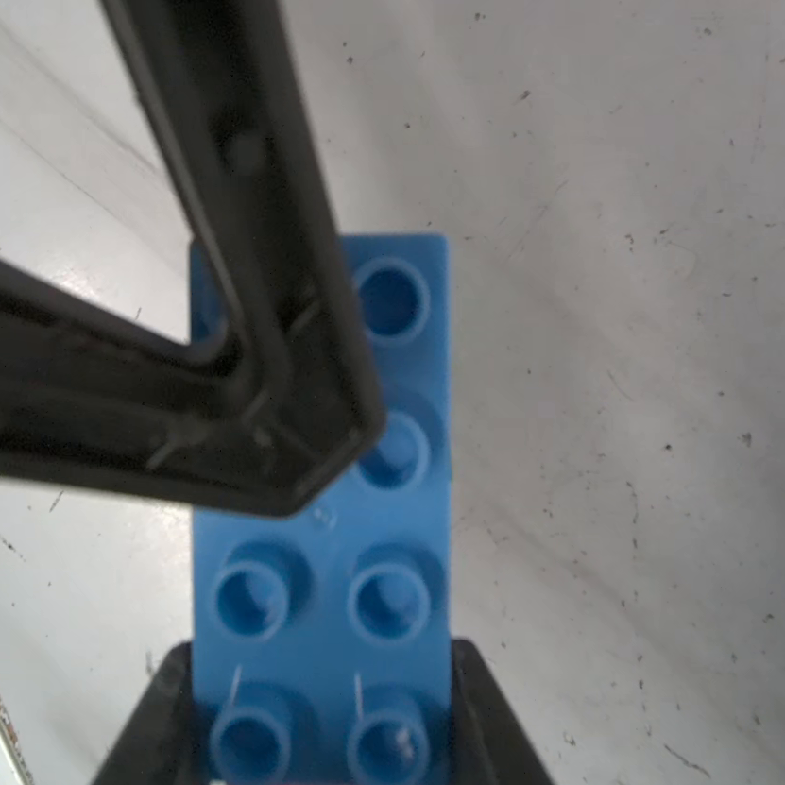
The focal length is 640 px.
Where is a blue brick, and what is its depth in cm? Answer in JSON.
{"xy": [320, 592], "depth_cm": 7.6}
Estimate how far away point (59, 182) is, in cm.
18.2
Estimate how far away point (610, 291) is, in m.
0.171
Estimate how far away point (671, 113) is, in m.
0.171
